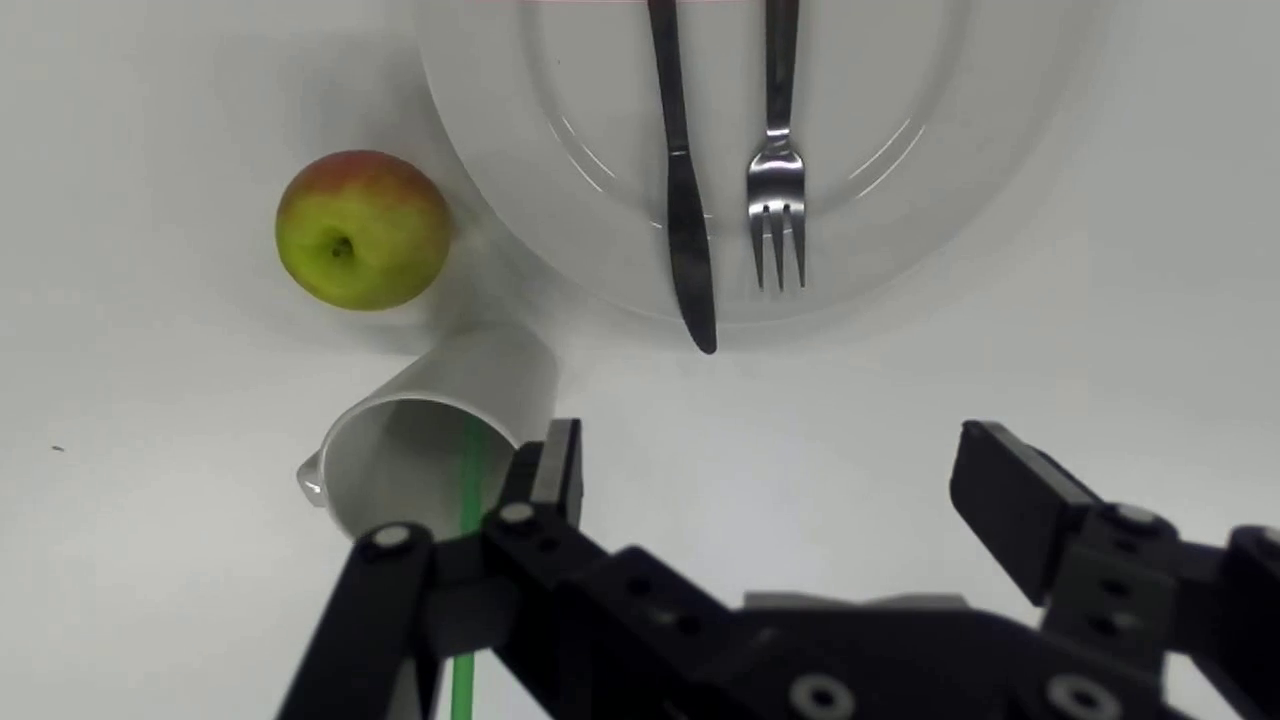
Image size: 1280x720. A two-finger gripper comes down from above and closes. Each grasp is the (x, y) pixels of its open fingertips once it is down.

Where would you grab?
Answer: [[270, 194], [475, 227]]

